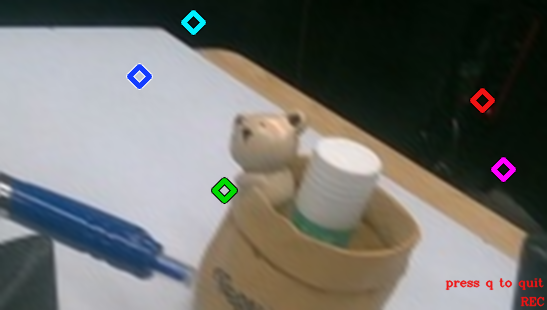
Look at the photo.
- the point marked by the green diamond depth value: 0.417 metres
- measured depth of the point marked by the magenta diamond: 2.075 metres
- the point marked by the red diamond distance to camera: 2.093 metres
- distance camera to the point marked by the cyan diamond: 1.476 metres
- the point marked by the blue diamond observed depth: 0.553 metres
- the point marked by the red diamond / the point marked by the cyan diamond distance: 1.028 metres
